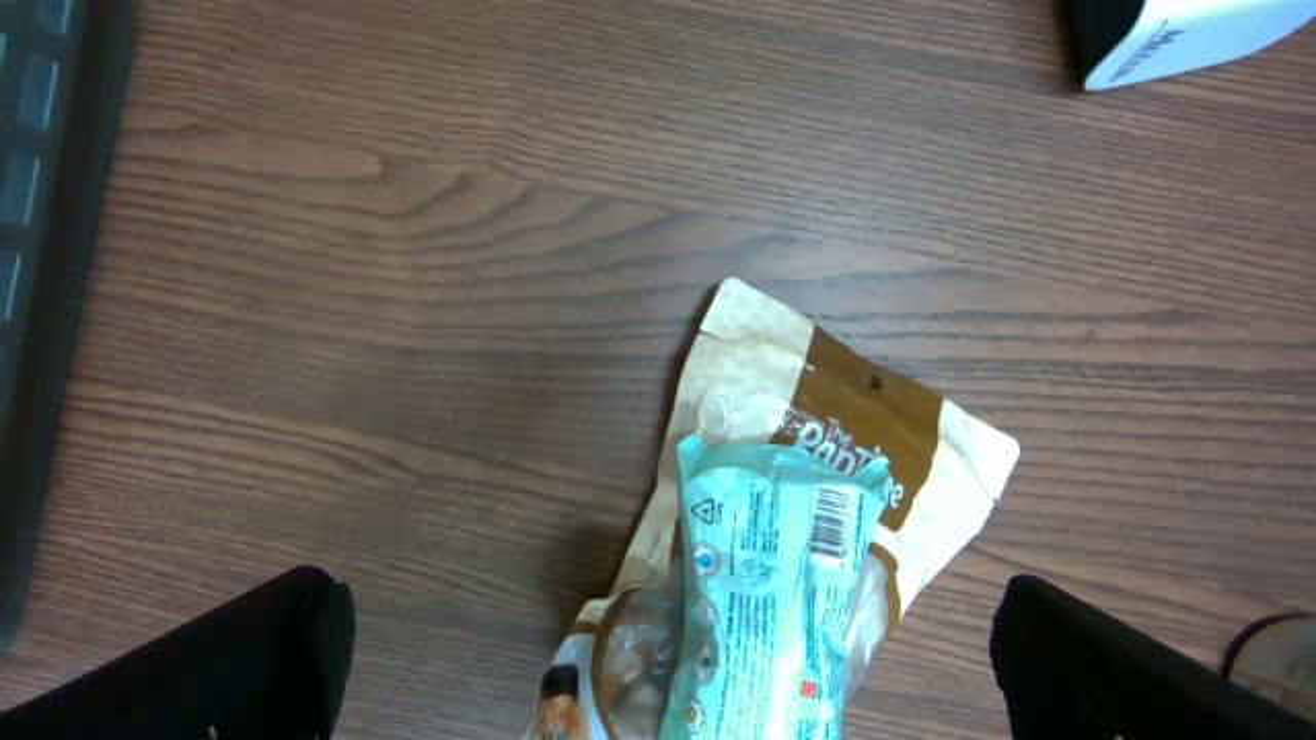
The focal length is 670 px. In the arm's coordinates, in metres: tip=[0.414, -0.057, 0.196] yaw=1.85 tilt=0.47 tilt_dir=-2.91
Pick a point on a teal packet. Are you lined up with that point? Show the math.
Teal packet: at (778, 514)
Where the gripper would land: (649, 454)
Gap right in the image ≈ 0.048 m
Gap up in the image ≈ -0.016 m
Image right, in the arm's axes = (cos(yaw), sin(yaw)) = (cos(1.85), sin(1.85)) = (-0.276, 0.961)
Image up, in the arm's axes = (-sin(yaw), cos(yaw)) = (-0.961, -0.276)
Move = gap right × image right + gap up × image up = 0.048 × (-0.276, 0.961) + (-0.016) × (-0.961, -0.276) = (0.002, 0.051) m
Target = tip + move = (0.414, -0.057) + (0.002, 0.051) = (0.416, -0.006) m
Length of the move = √(0.002² + 0.051²) = 0.051 m
Lined up (within 0.02 m)? 0.051 ≥ 0.02, so no
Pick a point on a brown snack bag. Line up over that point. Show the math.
Brown snack bag: at (778, 387)
Where the gripper would land: (649, 454)
Gap right in the image ≈ 0.051 m
Gap up in the image ≈ 0.031 m
Image right, in the arm's axes = (cos(yaw), sin(yaw)) = (cos(1.85), sin(1.85)) = (-0.276, 0.961)
Image up, in the arm's axes = (-sin(yaw), cos(yaw)) = (-0.961, -0.276)
Move = gap right × image right + gap up × image up = 0.051 × (-0.276, 0.961) + 0.031 × (-0.961, -0.276) = (-0.044, 0.040) m
Target = tip + move = (0.414, -0.057) + (-0.044, 0.040) = (0.370, -0.017) m
Length of the move = √((-0.044)² + 0.040²) = 0.059 m
Lined up before moving (within 0.02 m)? 0.059 ≥ 0.02, so no
